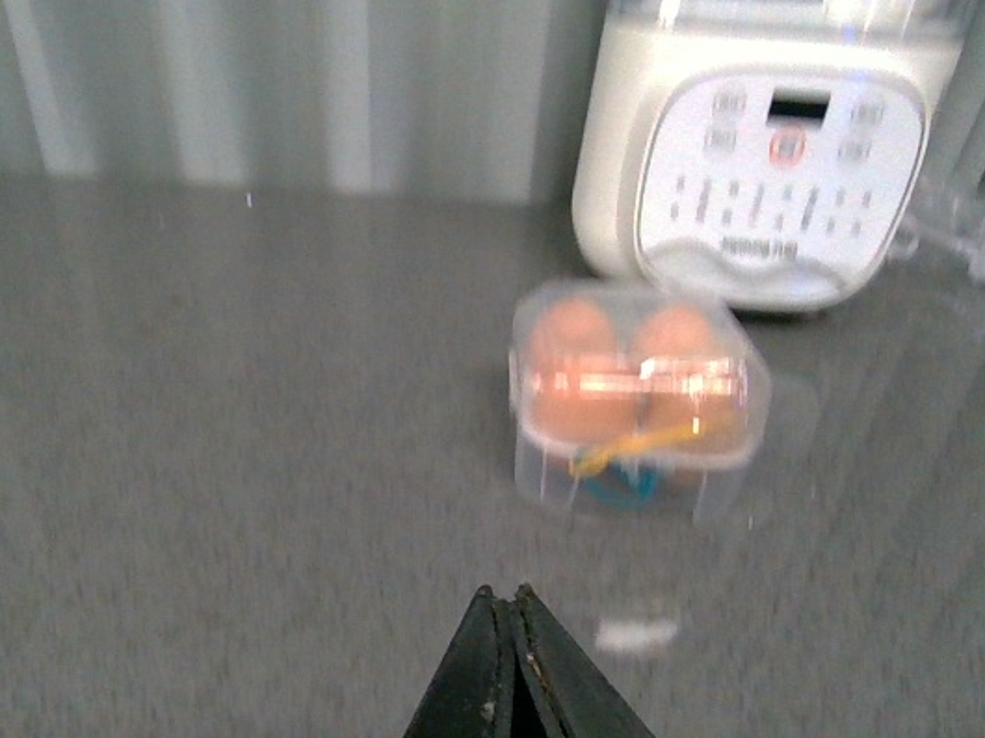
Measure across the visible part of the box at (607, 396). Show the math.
Actual size ≈ 10.4 cm
Endpoints: (510, 390), (770, 408)
Size in the image = √((770 − 510)² + (408 − 390)²) = 261 px
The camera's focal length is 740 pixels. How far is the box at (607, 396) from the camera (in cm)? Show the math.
Depth = focal length × actual size ÷ size in the image = 740 × 10.4 ÷ 261 = 29.5 cm
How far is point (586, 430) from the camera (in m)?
0.29
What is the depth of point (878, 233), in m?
0.43
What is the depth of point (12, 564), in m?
0.27
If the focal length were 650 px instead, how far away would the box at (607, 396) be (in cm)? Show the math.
Depth = focal length × actual size ÷ size in the image = 650 × 10.4 ÷ 261 = 25.9 cm
